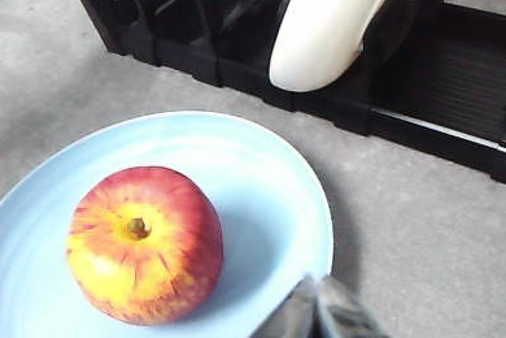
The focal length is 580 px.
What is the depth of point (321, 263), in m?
0.287
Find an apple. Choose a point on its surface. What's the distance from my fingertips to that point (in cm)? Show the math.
Where the fingertips would meet: pixel (316, 293), depth ≈ 13.4 cm
Apple: pixel (145, 234), depth ≈ 26.0 cm
Forward = object depth − fingertip depth = 26.0 − 13.4 = 12.6 cm
Right of the fingertips ≈ -7.6 cm
Down from the fingertips ≈ -0.2 cm
Straight-line distance = √(forward² + right² + down²) = √(12.6² + (-7.6)² + (-0.2)²) = 14.7 cm
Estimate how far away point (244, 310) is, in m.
0.296
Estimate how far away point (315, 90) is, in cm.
35.6
